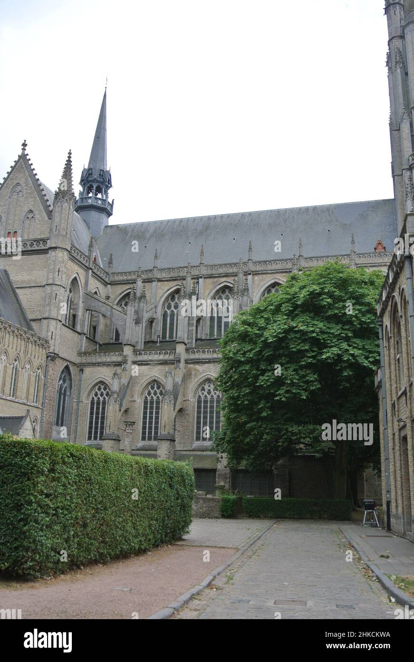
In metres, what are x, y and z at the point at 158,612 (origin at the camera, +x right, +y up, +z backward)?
(-0.57, -3.30, -6.83)

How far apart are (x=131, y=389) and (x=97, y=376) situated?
9.18 feet

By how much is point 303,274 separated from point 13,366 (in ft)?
53.3

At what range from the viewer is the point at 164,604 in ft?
24.3

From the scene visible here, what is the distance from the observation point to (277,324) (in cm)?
2453

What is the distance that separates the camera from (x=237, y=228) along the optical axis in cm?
4675

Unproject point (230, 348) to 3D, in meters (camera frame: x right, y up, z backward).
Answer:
(1.07, -0.79, -26.34)

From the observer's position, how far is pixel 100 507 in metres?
11.0

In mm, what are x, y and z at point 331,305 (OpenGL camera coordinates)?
(5231, 1070, -24469)

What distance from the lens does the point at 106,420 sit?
116ft

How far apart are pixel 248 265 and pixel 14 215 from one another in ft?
54.1

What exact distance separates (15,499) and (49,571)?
1.28 m

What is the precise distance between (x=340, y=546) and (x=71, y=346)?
1039 inches

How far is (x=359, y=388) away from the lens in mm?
24594

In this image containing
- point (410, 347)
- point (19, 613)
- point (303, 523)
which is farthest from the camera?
point (303, 523)

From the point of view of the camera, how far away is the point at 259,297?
41469mm

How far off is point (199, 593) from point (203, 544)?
697 centimetres

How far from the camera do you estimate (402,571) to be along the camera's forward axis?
33.6ft

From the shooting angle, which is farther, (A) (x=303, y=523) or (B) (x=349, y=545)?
(A) (x=303, y=523)

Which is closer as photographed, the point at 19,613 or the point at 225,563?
the point at 19,613

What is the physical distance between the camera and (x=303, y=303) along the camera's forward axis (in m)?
24.9

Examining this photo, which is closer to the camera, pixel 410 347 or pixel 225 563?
pixel 225 563

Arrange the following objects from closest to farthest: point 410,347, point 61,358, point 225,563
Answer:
point 225,563 < point 410,347 < point 61,358
